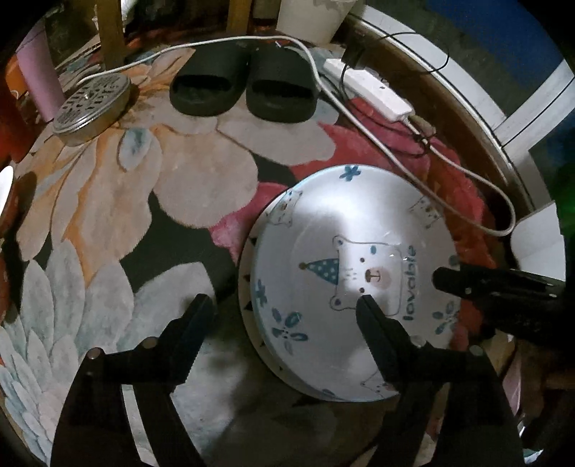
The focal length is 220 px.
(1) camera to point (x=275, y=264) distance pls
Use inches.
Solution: 6.0 in
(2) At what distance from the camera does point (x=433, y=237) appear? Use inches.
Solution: 7.1 in
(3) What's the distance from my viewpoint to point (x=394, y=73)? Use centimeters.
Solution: 39.7 cm
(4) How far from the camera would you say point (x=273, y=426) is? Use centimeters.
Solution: 14.0 cm
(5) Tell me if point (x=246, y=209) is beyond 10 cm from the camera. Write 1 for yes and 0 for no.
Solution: 1
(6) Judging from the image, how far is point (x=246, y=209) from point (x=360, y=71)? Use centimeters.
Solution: 38.5 cm
